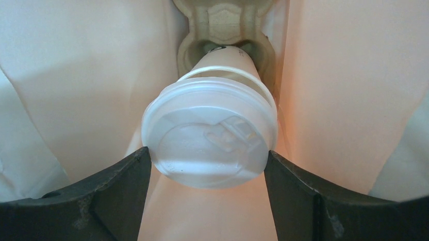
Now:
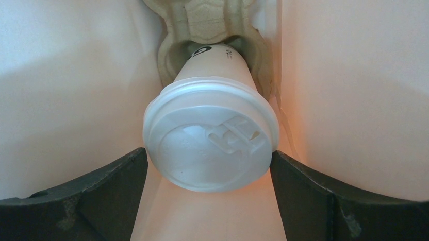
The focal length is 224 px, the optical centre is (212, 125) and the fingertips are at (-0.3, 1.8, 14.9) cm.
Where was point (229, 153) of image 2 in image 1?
[227, 151]
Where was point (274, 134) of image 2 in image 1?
[271, 133]
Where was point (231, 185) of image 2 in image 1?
[229, 182]
